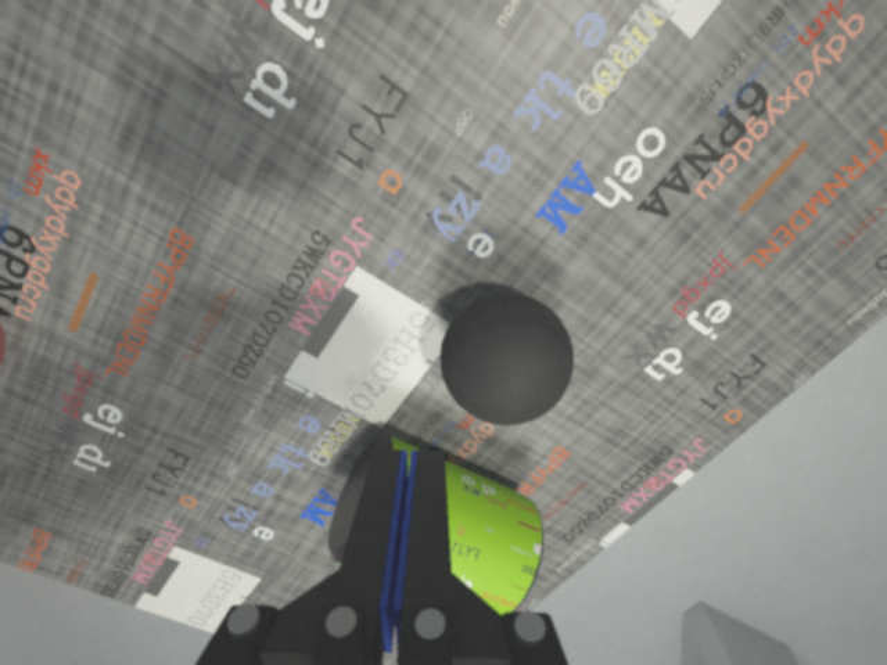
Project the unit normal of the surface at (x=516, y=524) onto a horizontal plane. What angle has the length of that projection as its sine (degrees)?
71
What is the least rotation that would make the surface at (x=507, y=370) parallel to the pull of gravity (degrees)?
67
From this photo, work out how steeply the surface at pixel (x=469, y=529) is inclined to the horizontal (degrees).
51
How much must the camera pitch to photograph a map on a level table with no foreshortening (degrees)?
28
